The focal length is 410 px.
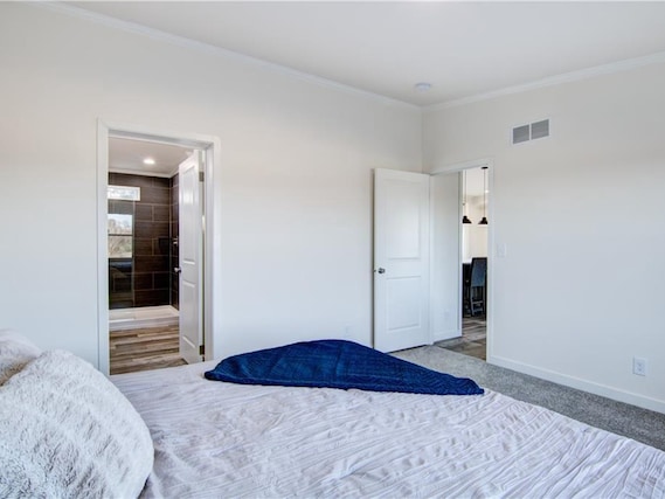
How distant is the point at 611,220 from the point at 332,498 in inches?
123

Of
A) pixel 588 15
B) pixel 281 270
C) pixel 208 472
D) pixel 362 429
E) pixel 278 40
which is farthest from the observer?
pixel 281 270

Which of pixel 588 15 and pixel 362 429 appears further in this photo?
pixel 588 15

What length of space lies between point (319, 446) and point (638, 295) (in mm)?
2892

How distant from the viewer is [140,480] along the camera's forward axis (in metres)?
0.99

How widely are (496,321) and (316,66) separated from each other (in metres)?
2.86

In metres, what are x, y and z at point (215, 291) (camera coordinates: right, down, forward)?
(-0.91, 0.33, 3.22)

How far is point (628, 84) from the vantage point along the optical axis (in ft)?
10.1

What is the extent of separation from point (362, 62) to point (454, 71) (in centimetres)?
80

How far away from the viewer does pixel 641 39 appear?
8.97 feet

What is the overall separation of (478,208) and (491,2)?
7.78m

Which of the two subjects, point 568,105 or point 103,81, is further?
point 568,105

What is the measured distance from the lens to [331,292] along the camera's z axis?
3866 mm

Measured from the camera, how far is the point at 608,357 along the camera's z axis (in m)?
3.18

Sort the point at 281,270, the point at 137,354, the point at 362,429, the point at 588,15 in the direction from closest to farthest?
the point at 362,429 < the point at 588,15 < the point at 281,270 < the point at 137,354

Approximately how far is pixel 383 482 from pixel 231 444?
0.49 m

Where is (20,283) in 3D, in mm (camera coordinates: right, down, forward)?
(-1919, 208, 2545)

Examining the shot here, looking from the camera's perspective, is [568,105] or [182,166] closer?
[568,105]

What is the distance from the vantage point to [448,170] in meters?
4.34

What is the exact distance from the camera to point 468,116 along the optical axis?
13.5ft

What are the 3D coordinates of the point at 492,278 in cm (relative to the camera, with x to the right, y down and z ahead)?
(154, 28, 393)

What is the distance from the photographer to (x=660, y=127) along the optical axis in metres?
2.89

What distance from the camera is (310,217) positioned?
3721mm
